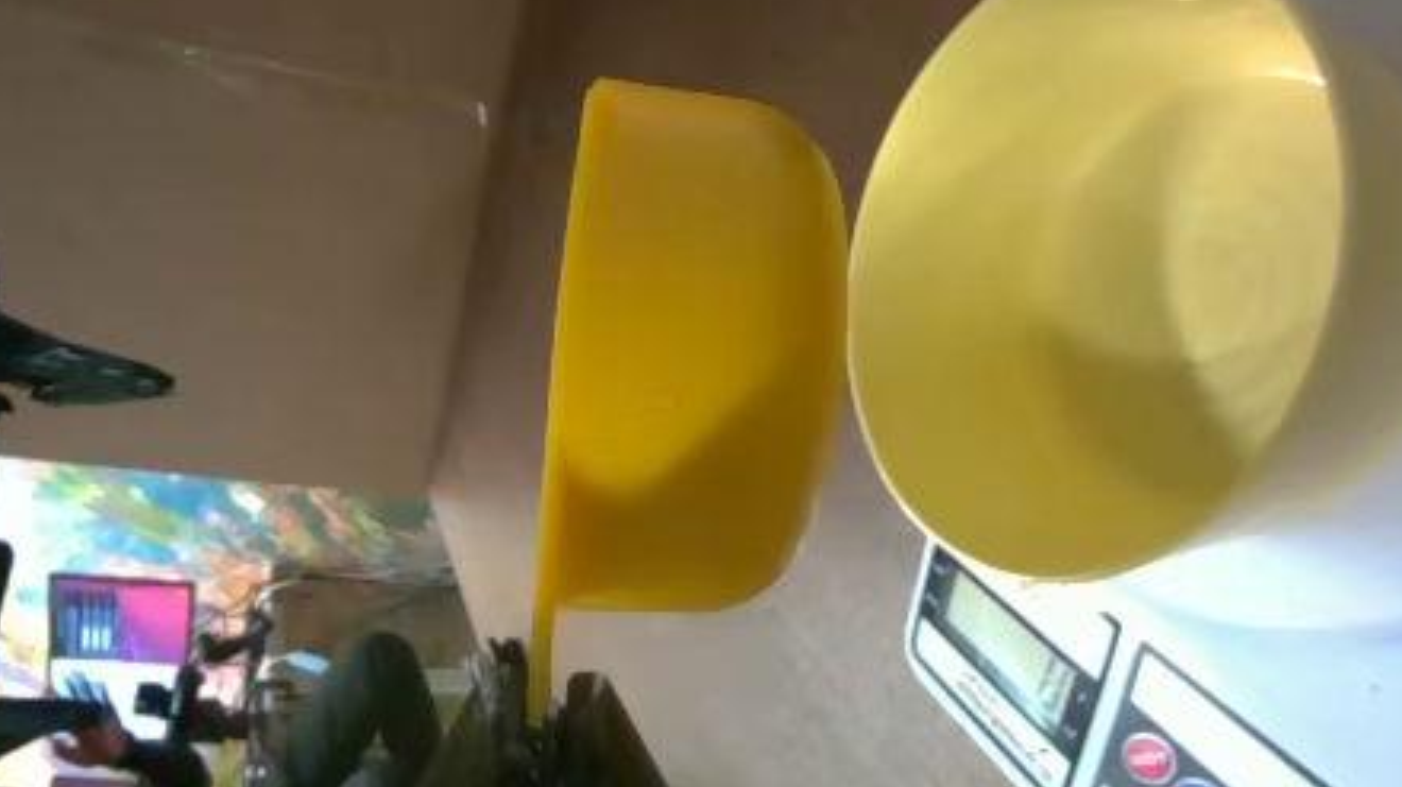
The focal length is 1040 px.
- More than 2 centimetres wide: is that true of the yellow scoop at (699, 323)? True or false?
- True
